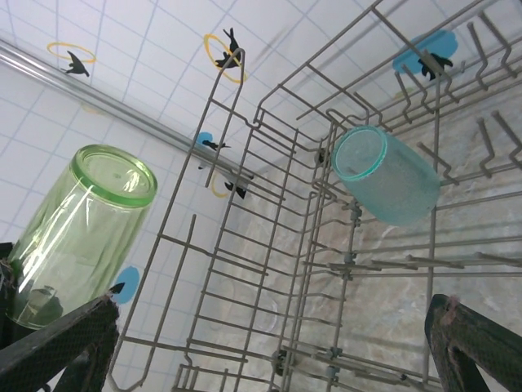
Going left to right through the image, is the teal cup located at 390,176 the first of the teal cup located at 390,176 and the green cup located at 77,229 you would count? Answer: no
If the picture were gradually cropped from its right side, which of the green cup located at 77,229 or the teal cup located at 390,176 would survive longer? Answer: the green cup
